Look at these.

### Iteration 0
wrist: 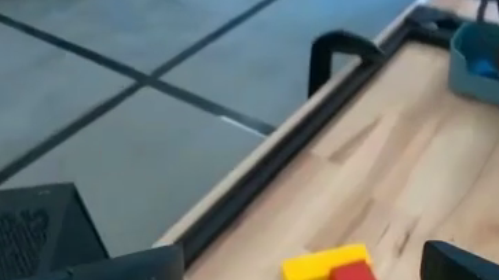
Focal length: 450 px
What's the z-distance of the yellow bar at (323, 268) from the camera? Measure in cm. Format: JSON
{"value_cm": 36.4}


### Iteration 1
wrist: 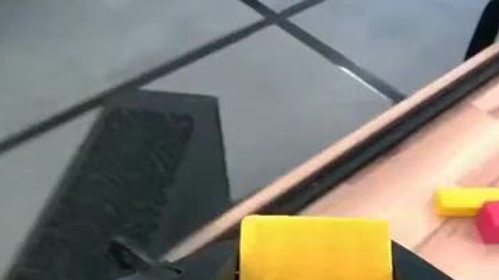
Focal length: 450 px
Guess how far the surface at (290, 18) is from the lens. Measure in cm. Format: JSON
{"value_cm": 230.2}

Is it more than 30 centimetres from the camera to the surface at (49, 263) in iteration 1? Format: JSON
{"value": true}

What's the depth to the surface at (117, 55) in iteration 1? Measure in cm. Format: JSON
{"value_cm": 214.1}

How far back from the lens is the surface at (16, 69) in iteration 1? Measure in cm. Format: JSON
{"value_cm": 210.0}

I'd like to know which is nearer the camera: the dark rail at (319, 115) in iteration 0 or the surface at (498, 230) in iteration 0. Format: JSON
{"value": "surface at (498, 230) in iteration 0"}

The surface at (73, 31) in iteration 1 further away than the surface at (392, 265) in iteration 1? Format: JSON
{"value": true}

